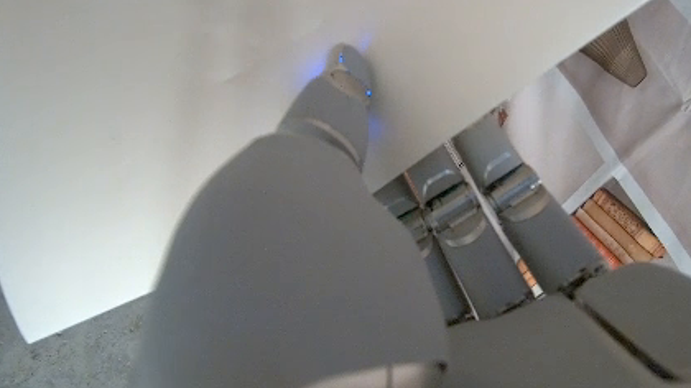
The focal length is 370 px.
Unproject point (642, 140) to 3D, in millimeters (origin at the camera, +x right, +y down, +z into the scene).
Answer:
(354, -60, 394)

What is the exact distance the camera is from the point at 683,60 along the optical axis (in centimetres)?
34.9

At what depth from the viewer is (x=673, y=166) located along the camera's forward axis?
36.6 centimetres

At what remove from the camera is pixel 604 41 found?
424 mm

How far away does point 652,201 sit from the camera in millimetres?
391

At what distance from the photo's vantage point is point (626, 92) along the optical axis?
1.337 feet

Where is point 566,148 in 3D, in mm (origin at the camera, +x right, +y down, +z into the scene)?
(319, -61, 492)

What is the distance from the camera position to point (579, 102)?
0.464 m

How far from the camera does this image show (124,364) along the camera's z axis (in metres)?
0.751

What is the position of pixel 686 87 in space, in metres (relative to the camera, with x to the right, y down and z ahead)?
(0.362, -0.105, 0.348)

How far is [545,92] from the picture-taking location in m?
0.513

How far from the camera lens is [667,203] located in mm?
375
